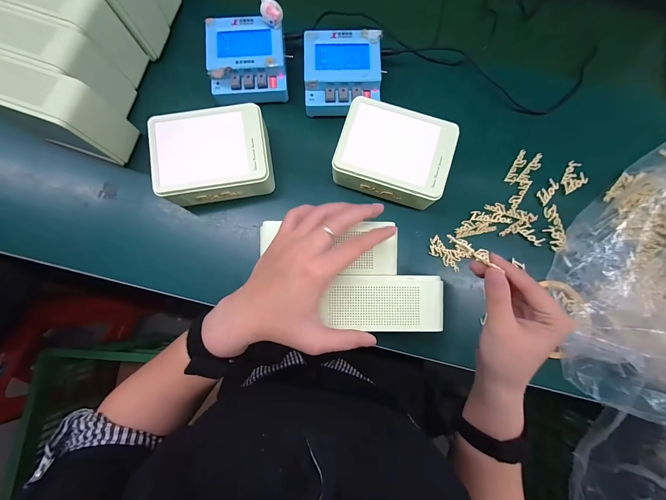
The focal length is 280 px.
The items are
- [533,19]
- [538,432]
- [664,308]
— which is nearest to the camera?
[664,308]

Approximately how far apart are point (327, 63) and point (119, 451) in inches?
18.52

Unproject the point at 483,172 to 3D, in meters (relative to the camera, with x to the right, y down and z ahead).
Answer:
(0.217, -0.111, 0.408)

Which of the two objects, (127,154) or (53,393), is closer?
(127,154)

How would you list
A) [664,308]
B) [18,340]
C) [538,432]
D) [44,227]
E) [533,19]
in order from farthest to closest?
[538,432]
[18,340]
[533,19]
[44,227]
[664,308]

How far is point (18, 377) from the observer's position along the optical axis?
666mm

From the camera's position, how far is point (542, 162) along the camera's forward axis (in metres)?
0.400

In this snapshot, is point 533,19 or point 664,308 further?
point 533,19

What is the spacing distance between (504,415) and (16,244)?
61.4 centimetres

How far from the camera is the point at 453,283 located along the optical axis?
371 millimetres

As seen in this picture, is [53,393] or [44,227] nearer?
[44,227]

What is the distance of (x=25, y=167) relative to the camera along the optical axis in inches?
15.69

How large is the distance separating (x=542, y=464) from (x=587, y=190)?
0.840 metres

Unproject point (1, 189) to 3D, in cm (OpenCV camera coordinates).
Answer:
(-45.3, -8.3, 38.6)

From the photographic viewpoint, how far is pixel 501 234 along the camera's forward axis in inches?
15.15

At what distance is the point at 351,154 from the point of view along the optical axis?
35.1 centimetres

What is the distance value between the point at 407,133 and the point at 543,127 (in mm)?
222

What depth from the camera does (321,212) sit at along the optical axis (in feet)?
0.830

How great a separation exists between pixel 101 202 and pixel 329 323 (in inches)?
14.37

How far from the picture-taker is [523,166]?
399mm

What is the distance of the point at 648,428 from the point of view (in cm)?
33.6

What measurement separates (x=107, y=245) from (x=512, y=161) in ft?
1.889

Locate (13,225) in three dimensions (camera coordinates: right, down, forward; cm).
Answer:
(-43.2, -3.3, 38.1)
